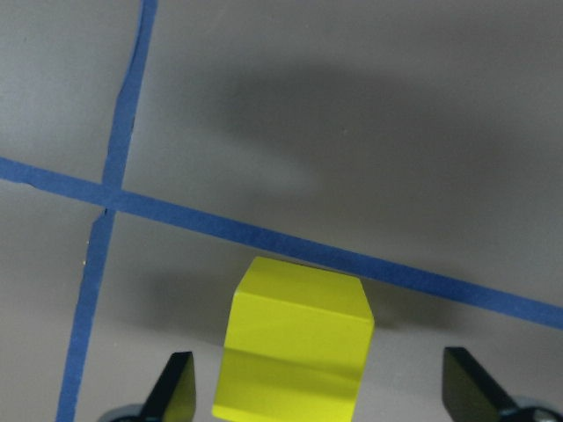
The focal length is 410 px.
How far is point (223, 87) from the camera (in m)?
0.181
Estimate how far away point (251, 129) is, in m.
0.183
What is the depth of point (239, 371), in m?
0.140
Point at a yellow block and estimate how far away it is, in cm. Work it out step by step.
Position in the image: (295, 347)
Opposite edges: (226, 335), (365, 363)
Size in pixels = √((365 - 226)² + (363 - 335)²) = 142 px
True size ≈ 4.9 cm
Distance = focal length × true size / size in pixels = 410 × 4.9 / 142 = 14.1 cm
